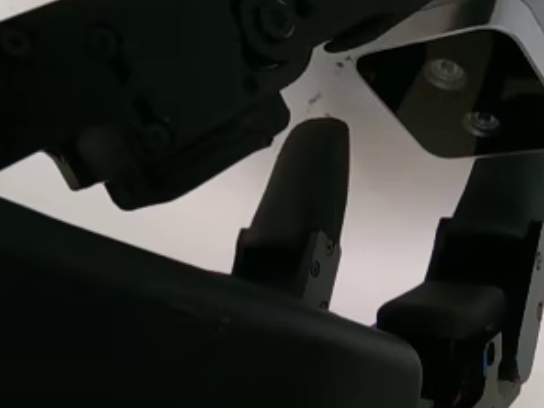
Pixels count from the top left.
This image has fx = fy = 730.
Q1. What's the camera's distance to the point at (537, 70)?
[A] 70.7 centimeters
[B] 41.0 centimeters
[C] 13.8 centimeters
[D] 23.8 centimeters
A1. C

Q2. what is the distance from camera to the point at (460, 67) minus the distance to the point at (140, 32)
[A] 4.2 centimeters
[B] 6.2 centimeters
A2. B

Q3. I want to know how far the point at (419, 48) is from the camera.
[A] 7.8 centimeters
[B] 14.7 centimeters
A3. B

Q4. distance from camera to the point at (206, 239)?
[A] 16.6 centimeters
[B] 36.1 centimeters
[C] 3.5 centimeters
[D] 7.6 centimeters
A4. B

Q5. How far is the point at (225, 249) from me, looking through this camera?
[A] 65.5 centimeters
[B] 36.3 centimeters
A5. B

